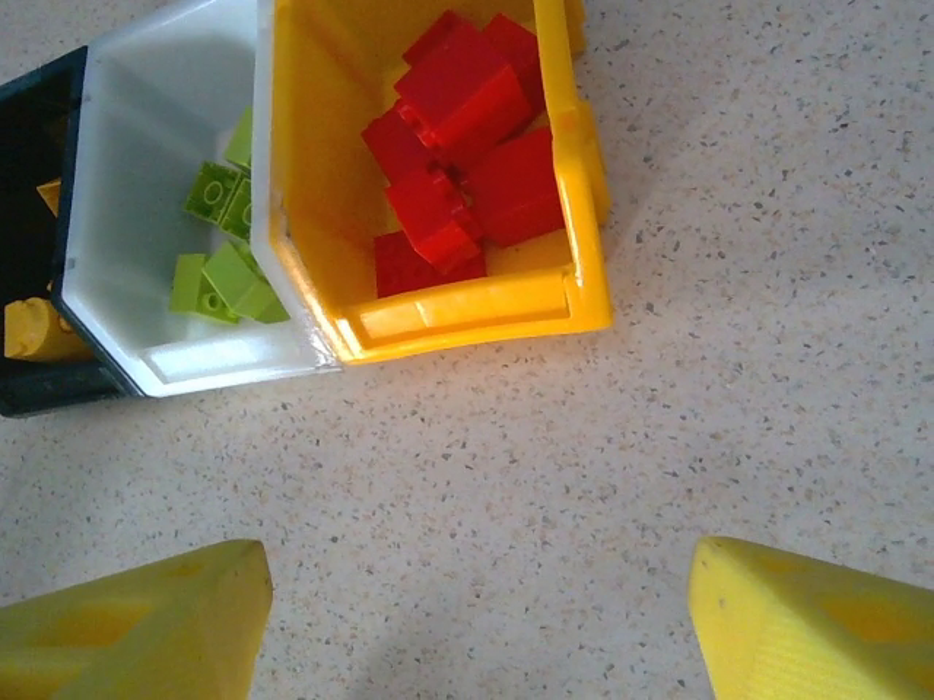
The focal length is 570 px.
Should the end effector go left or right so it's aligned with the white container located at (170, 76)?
Left, no doubt.
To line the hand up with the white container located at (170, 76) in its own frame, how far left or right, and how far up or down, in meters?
You'd move 0.163 meters to the left and 0.073 meters up.
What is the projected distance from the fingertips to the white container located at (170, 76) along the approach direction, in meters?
0.269 meters forward.
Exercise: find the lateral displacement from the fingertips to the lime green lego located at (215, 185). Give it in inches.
Estimate: 5.7 inches to the left.
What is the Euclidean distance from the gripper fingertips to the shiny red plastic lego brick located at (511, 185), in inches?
7.0 inches in a straight line.
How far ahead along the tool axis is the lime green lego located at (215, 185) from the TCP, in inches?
I'd say 10.1 inches.
